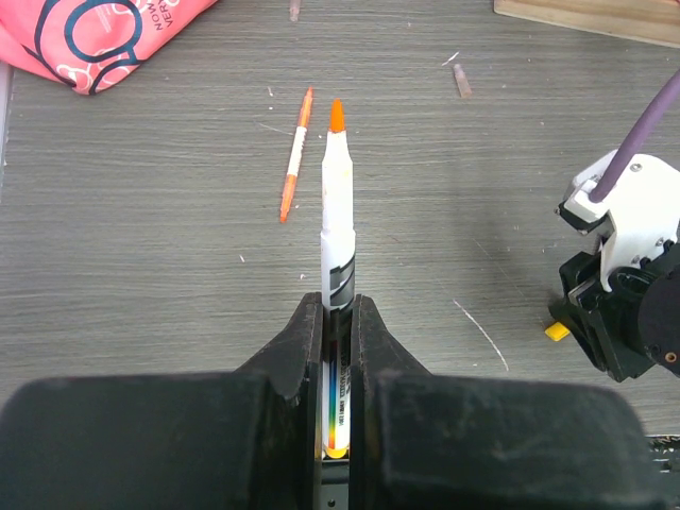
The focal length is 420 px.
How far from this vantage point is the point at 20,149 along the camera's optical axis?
0.381m

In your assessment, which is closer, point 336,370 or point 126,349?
point 336,370

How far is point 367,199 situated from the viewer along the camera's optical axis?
39.4 centimetres

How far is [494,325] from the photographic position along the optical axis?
383 mm

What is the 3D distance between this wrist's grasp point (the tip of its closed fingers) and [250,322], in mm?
238

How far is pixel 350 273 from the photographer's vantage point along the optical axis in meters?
0.120

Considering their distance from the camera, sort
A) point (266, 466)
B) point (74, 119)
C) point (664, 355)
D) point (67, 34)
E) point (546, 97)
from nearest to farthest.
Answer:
point (266, 466), point (664, 355), point (67, 34), point (74, 119), point (546, 97)

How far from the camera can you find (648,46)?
1.437 ft

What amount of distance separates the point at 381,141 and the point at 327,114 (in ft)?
0.194

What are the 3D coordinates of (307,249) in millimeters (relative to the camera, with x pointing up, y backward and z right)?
(7, -383, -30)

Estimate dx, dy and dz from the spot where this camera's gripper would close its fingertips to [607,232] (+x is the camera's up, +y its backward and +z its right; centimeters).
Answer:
(3.2, -10.6, 16.7)

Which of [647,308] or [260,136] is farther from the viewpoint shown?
[260,136]

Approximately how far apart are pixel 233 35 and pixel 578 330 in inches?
16.51

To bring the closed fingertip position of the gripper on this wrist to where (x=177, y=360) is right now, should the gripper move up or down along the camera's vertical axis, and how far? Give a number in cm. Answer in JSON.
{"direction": "down", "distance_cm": 7.4}

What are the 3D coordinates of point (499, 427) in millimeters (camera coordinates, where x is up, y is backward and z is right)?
(-13, -32, 13)

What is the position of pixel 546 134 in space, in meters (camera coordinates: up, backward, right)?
(0.123, -0.415, 0.207)

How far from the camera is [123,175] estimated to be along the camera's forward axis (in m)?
0.383

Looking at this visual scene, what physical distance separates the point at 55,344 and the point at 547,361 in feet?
1.440

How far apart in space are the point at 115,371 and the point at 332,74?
0.340m

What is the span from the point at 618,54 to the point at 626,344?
331 millimetres

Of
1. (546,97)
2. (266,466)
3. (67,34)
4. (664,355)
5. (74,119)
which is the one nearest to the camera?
(266,466)

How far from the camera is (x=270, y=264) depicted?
37.9cm

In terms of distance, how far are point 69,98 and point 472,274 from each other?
0.416 m

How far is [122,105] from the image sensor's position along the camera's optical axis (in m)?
0.393

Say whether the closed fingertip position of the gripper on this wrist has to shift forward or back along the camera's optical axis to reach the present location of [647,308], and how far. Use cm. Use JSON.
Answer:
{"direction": "forward", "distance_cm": 7.2}

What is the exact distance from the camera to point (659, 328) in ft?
0.701

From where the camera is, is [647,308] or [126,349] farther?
[126,349]
